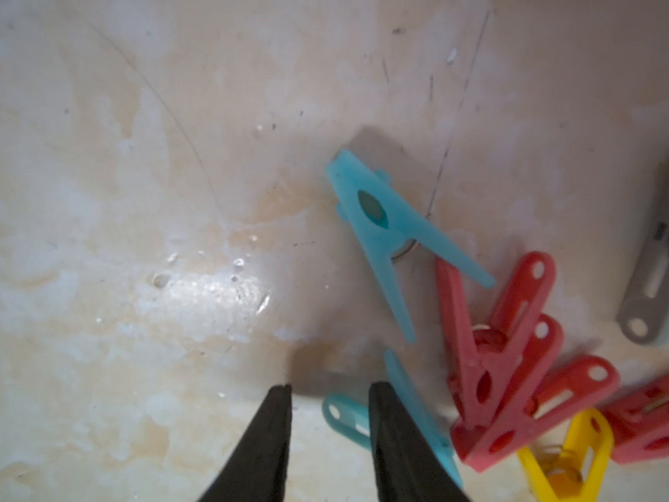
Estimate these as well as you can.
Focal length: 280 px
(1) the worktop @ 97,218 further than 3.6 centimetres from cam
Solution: Yes
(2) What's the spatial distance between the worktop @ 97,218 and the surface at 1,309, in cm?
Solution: About 5.1 centimetres
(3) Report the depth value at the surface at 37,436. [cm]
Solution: About 11.1 centimetres
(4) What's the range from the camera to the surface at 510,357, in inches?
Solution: About 3.5 inches
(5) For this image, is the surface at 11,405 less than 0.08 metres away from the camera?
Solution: No
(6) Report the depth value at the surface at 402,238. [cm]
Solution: About 7.7 centimetres
